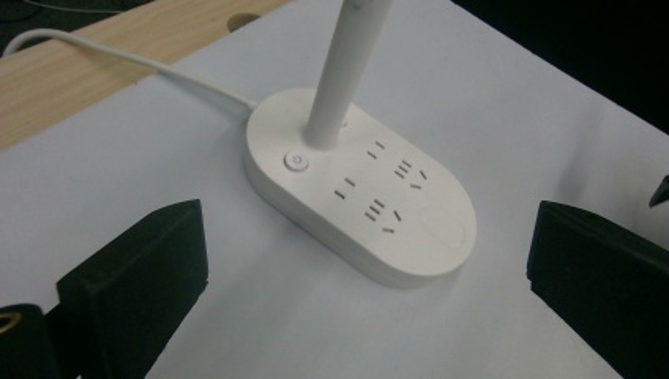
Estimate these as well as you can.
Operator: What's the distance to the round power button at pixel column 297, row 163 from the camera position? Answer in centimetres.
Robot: Approx. 22.5 centimetres.
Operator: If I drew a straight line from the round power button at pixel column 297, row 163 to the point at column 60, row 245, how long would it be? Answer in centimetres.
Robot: Approx. 14.4 centimetres.
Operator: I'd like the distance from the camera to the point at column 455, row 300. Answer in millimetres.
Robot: Approx. 239 millimetres.
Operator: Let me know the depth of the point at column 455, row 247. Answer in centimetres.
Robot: Approx. 22.5 centimetres.
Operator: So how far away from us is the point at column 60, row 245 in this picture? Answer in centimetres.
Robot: Approx. 19.3 centimetres.
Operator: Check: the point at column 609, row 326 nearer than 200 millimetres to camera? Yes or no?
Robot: Yes.
